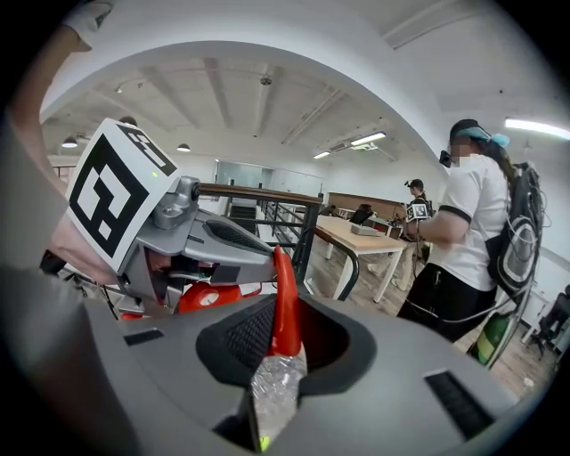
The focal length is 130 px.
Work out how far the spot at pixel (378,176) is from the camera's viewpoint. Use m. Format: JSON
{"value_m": 4.072}
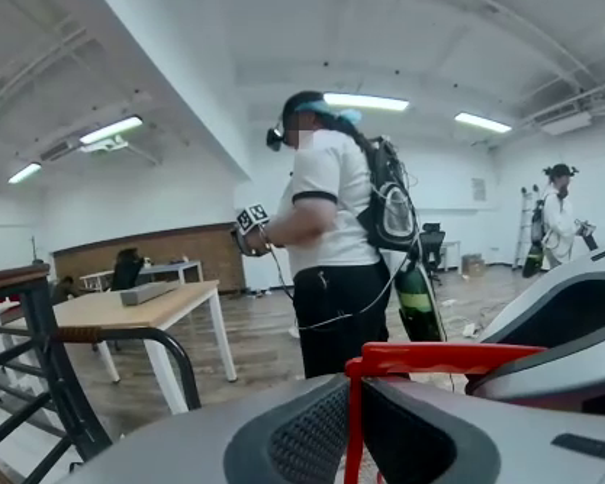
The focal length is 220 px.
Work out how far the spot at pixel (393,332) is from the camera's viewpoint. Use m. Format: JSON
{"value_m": 1.904}
